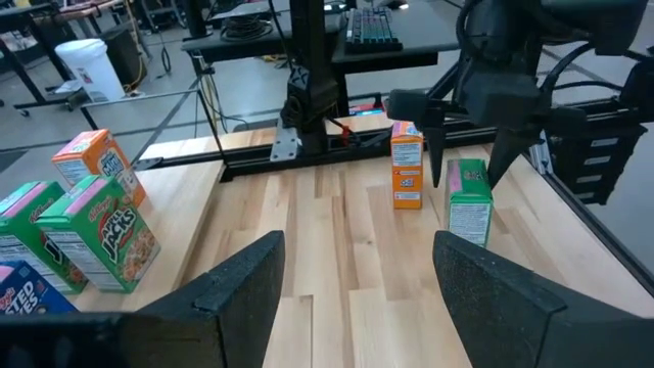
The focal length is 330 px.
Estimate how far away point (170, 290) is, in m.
0.38
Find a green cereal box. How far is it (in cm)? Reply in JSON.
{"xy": [92, 223], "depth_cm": 34.1}
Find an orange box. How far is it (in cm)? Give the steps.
Position in the image: (407, 139)
Opposite edges: (392, 164), (421, 164)
Size in pixels = 421 − 392 = 29 px
Physical size ≈ 3.8 cm
Depth = focal length × physical size / size in pixels = 330 × 3.8 / 29 = 43.2 cm
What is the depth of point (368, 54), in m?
0.92
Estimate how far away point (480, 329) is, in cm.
7.9
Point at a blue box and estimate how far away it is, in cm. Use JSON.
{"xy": [31, 296], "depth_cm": 27.9}
